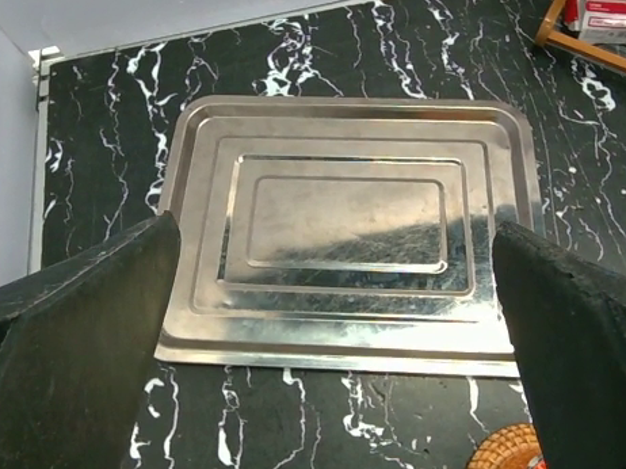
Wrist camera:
Looking at this frame, how far are the fingertips from the metal tray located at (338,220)? Answer in cm. -> 33.9
